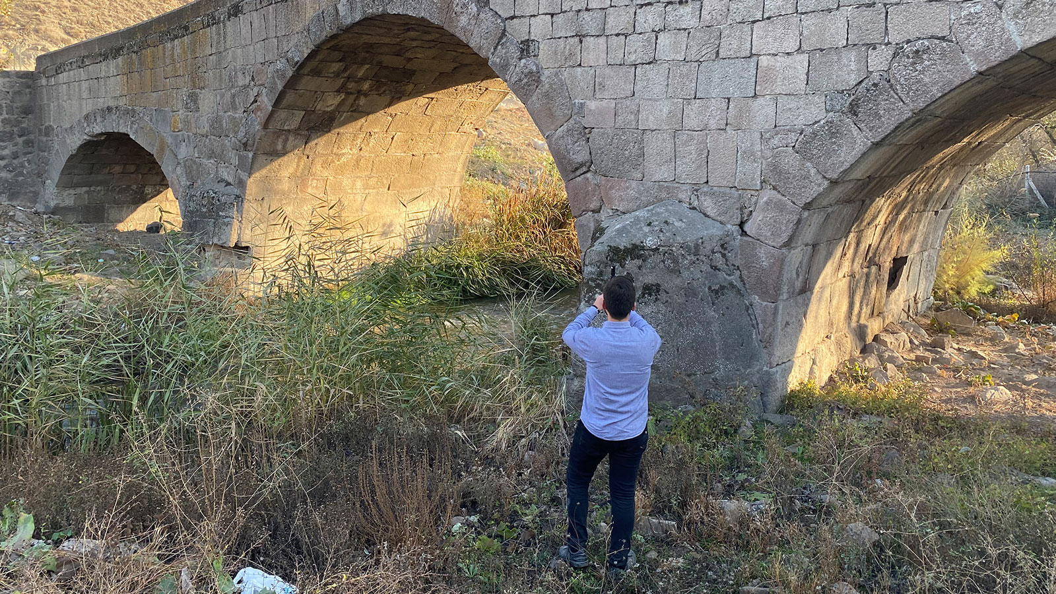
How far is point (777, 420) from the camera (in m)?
4.695
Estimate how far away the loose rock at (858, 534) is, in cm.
327.5
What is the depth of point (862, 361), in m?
5.789
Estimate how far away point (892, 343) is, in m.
6.270
